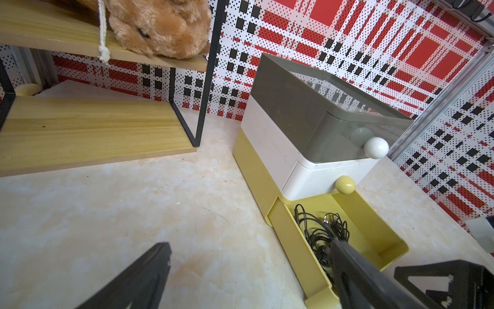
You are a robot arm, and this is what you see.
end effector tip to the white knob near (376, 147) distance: 9.0 inches
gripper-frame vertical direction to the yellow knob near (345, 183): down
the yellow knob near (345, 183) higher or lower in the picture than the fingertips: higher
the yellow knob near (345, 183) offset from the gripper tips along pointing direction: 6.3 inches
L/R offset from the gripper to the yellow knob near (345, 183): 6.0 inches right
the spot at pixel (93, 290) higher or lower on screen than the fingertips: lower
